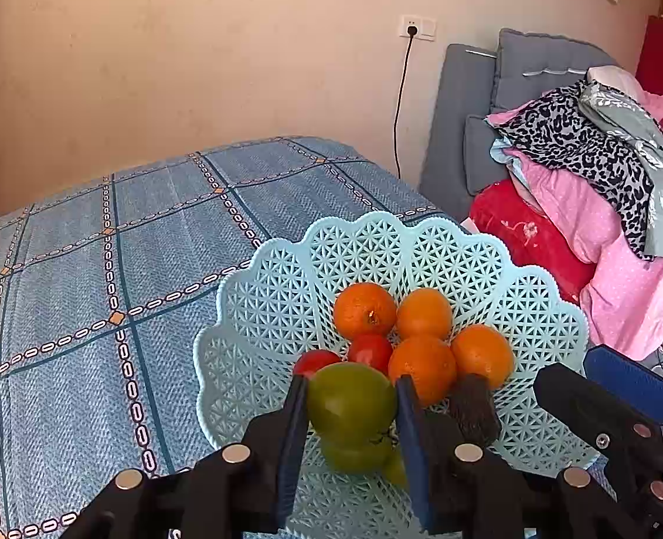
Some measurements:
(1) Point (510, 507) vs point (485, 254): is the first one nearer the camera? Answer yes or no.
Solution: yes
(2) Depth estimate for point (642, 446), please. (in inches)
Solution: 2.5 inches
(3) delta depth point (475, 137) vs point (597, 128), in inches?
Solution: 11.2 inches
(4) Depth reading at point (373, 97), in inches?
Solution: 48.6 inches
